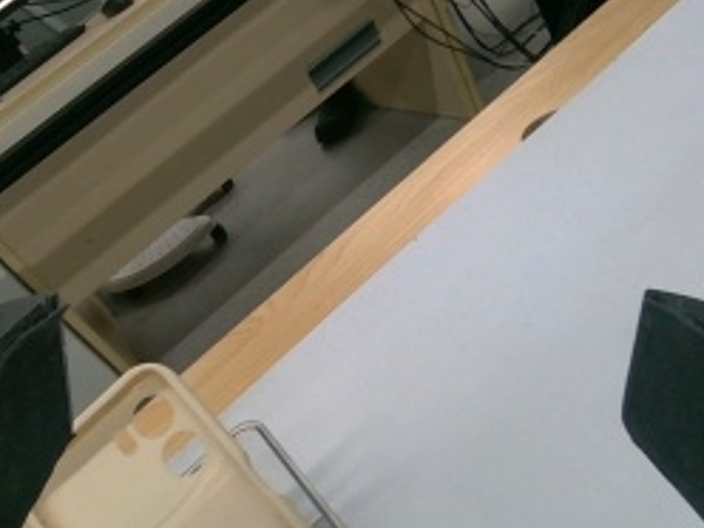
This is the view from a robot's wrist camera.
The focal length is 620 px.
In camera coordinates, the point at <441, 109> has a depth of 185.6 centimetres.
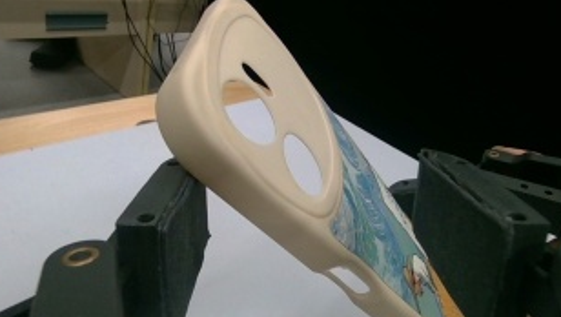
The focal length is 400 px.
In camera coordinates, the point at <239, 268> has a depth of 30.6 centimetres.
